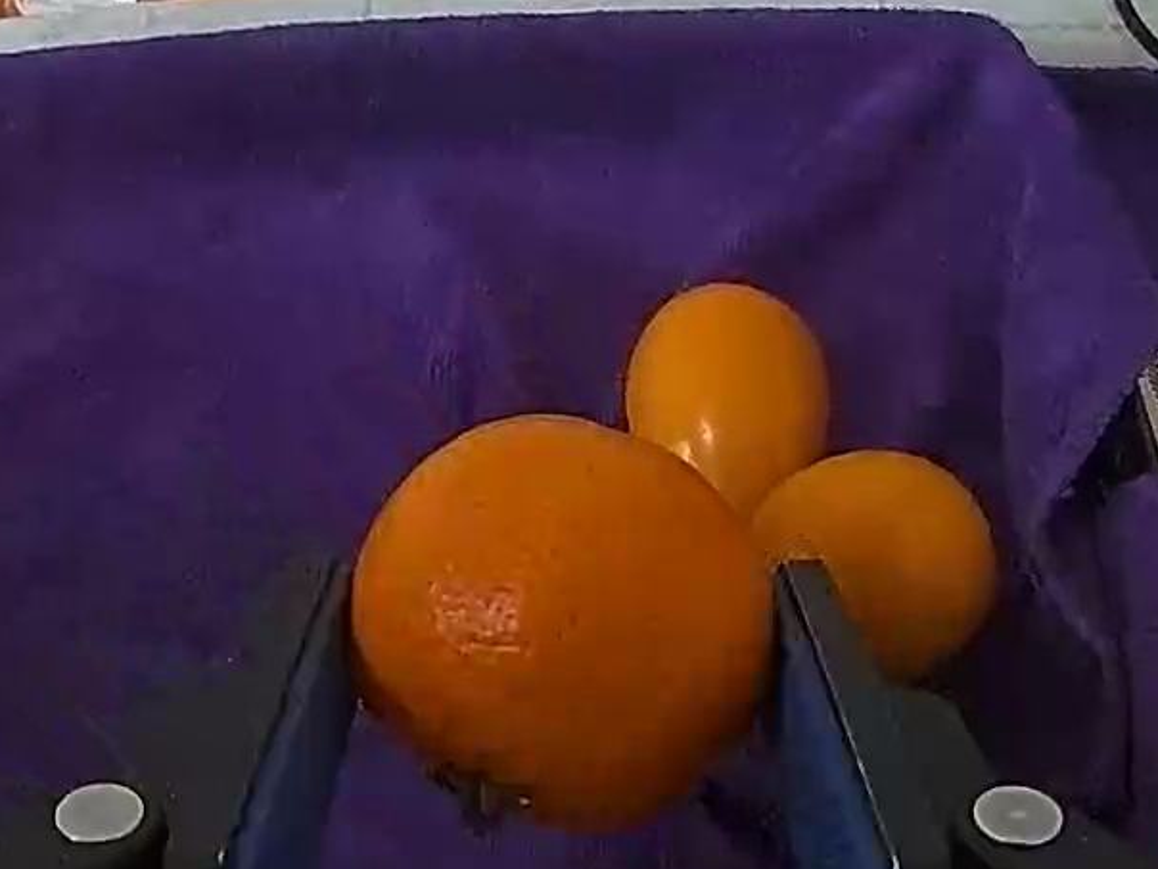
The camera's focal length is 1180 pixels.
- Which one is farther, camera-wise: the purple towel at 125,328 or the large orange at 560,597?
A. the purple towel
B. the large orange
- A.
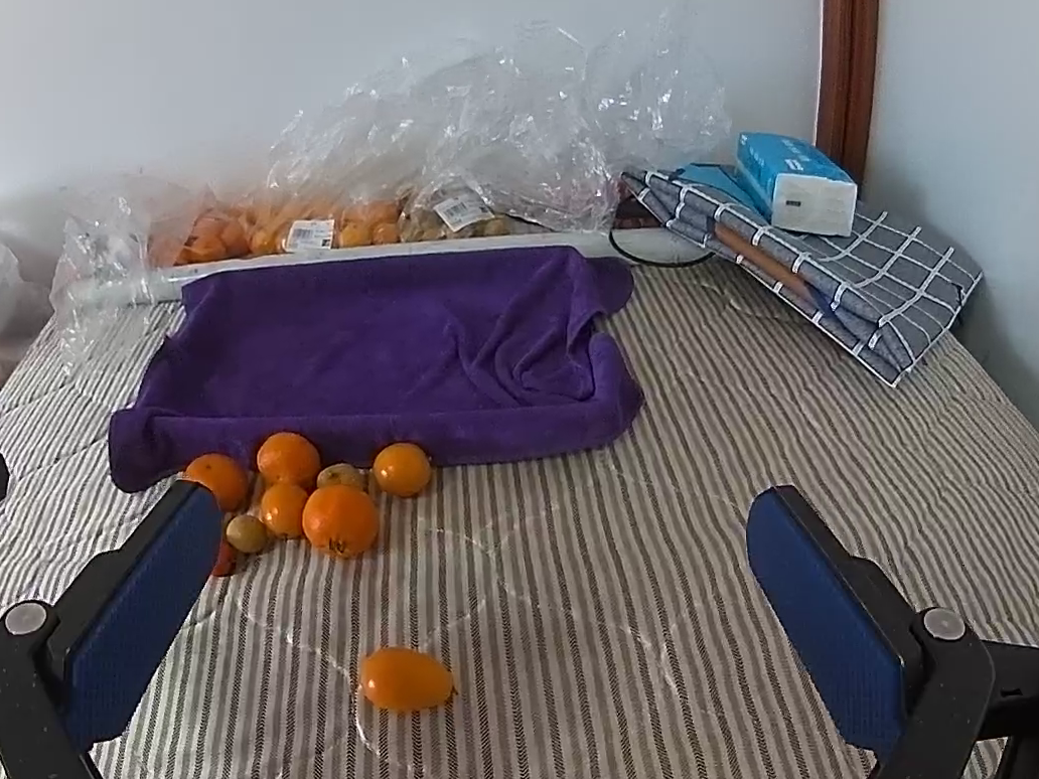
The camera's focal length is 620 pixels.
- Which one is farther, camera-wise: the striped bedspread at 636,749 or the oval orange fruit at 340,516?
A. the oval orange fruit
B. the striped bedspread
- A.
